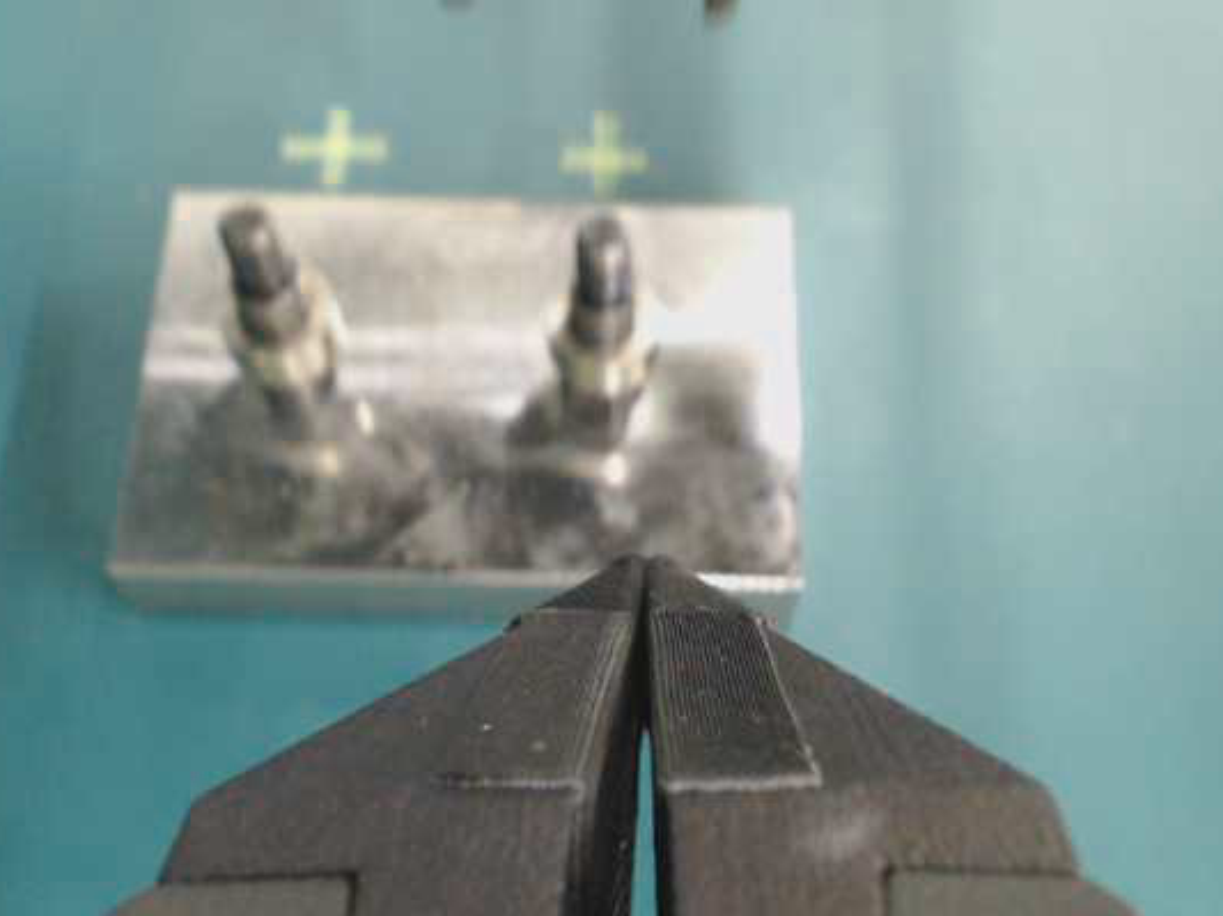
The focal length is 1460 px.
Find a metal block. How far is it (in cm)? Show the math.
Location: (471, 460)
Opposite edges: (140, 399), (799, 416)
Span in pixels = sqrt((799 - 140)^2 + (416 - 399)^2) = 659 px
Real span: about 14.9 cm
Distance = focal length * real span / span in pixels = 1460 * 14.9 / 659 = 33.0 cm
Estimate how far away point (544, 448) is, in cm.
32.9
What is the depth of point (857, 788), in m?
0.089
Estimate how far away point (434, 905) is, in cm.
8.2
